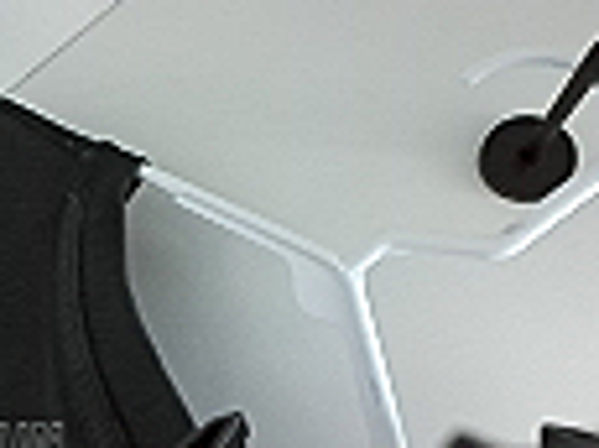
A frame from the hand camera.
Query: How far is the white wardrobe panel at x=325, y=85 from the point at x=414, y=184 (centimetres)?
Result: ~7.6 cm
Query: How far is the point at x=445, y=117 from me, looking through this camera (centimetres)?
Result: That's 24.4 cm.
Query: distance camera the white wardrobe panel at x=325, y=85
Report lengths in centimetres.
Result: I'd say 26.2 cm.
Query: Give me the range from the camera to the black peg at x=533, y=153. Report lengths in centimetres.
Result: I'd say 21.9 cm.
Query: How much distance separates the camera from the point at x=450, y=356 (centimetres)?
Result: Around 21.2 cm.
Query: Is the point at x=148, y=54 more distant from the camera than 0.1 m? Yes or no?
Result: Yes
